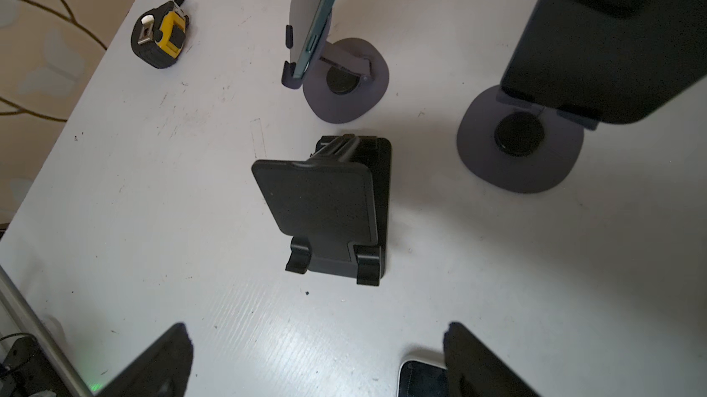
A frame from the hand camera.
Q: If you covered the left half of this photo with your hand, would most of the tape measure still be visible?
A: No
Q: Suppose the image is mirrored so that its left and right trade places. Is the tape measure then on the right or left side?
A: Right
